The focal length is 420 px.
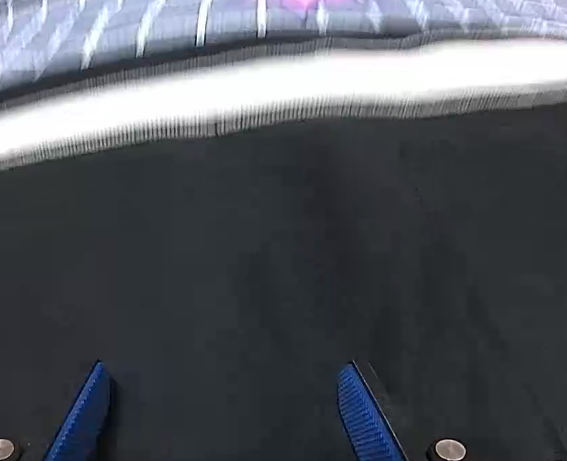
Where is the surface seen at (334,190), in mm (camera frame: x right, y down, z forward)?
(20, -15, 161)

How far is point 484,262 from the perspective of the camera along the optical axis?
5.71 inches

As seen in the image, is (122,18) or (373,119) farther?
(122,18)

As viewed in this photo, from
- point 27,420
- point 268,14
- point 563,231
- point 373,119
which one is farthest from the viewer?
point 268,14

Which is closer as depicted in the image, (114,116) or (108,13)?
(114,116)

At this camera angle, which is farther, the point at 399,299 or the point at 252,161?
the point at 252,161

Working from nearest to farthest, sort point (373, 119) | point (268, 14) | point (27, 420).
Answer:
point (27, 420) < point (373, 119) < point (268, 14)

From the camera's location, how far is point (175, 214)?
15.4 cm

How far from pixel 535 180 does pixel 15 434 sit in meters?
0.227

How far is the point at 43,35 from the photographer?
0.296m

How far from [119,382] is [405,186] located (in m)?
0.127

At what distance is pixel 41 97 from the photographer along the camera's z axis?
20.7 cm

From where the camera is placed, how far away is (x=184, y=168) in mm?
167

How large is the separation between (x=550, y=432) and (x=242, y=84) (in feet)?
0.655

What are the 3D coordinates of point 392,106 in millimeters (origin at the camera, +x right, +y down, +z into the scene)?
(53, -59, 190)

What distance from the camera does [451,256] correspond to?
0.146 metres

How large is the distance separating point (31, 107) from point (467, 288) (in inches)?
9.30

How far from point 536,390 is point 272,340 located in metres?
0.093

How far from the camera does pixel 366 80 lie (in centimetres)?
19.9

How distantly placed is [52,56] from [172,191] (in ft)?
0.676

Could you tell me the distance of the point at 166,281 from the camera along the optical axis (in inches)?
5.52

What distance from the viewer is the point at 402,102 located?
19.1cm

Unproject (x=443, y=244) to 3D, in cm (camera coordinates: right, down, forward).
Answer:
(5.9, 0.4, 14.9)
